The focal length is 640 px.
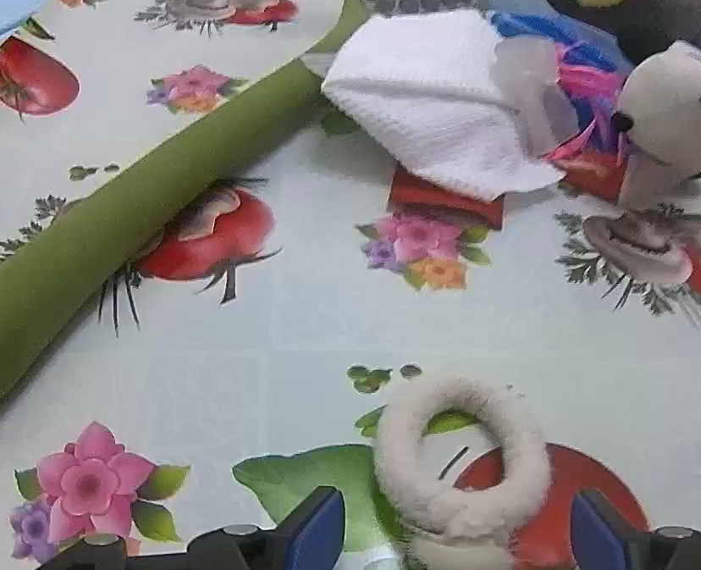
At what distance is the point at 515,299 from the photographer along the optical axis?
0.256m

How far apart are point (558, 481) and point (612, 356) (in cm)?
6.8

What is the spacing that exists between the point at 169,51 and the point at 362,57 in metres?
0.159

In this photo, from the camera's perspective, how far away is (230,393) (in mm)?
211

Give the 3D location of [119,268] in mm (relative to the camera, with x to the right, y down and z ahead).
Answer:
(-95, -9, 249)

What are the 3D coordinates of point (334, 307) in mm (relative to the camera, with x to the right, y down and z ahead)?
(-6, 9, 243)

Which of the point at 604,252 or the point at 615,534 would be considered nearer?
the point at 615,534

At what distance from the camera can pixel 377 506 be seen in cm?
18.3

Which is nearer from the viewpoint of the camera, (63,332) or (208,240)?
(63,332)

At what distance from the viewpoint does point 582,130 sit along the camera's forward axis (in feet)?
1.043

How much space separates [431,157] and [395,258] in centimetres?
6.2

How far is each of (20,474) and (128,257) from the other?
9.6 cm

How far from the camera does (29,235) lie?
26.0cm

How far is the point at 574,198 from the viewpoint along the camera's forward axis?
0.314 m

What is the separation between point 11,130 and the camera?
0.297m

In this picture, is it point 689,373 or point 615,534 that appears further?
point 689,373

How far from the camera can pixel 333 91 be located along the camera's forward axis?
0.291 meters

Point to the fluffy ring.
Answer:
[461,471]
